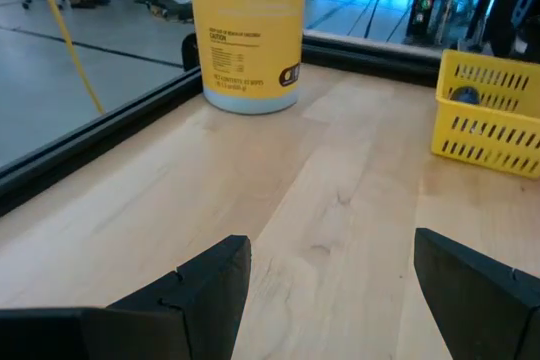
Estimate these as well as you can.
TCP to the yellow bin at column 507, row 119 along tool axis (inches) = 6.1
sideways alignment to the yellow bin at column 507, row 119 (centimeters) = right: 14.9
